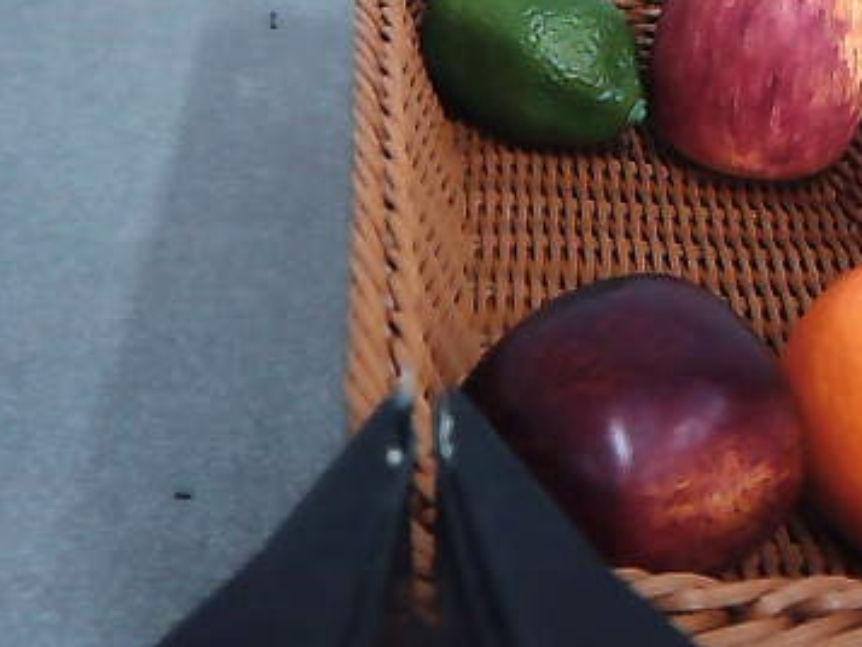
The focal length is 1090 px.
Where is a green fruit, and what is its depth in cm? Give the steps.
Position in the image: (529, 54)
Edges: (429, 3), (642, 110)
Size in the image = sqrt((642 - 429)^2 + (110 - 3)^2) = 238 px
Real size ≈ 8.0 cm
Depth = focal length * real size / size in the image = 1090 * 8.0 / 238 = 36.6 cm
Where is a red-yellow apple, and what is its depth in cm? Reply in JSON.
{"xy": [766, 54], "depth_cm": 33.2}
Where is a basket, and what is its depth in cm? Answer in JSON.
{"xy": [476, 225], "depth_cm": 33.6}
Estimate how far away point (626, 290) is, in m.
0.22
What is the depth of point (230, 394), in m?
0.28
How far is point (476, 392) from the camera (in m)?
0.22
